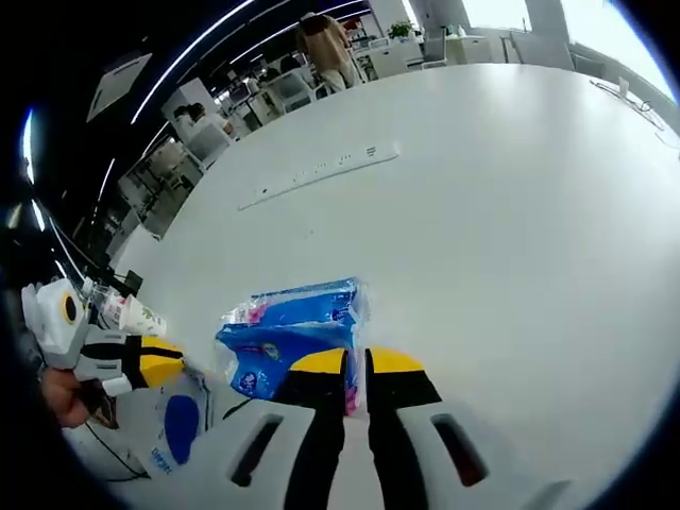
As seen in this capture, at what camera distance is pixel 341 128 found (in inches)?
17.06

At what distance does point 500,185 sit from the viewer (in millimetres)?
195

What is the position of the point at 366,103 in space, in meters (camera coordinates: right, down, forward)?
(0.040, -0.374, 0.494)

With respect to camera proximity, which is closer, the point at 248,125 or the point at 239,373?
the point at 239,373

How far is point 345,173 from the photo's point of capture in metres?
0.309

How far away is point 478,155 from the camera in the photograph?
0.766 ft

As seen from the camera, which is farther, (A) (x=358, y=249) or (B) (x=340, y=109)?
(B) (x=340, y=109)

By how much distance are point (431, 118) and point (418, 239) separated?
0.270 meters

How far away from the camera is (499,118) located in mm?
269

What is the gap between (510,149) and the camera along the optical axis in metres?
0.220

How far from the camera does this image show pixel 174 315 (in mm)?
282

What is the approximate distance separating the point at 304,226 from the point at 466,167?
21.1 centimetres

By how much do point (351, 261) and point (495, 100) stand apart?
0.446 meters

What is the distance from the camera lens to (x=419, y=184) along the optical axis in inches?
9.49

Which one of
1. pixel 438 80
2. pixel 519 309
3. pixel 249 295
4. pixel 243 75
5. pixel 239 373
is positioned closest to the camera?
pixel 519 309

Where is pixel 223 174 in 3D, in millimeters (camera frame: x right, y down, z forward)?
(-401, -232, 603)

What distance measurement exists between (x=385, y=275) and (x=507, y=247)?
0.365 ft
